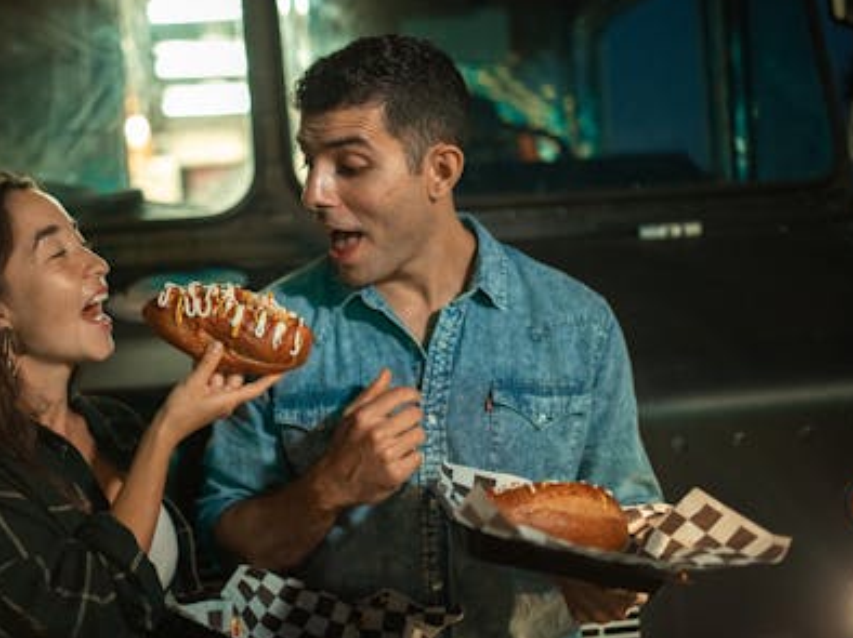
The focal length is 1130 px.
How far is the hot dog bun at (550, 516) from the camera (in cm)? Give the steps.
Opposite edges: (488, 493), (628, 528)
Actual size: about 26.2 cm
Size in the image = sqrt((628 - 488)^2 + (528 - 493)^2) = 144 px
Distance = focal length * actual size / size in the image = 1130 * 26.2 / 144 = 205.6 cm
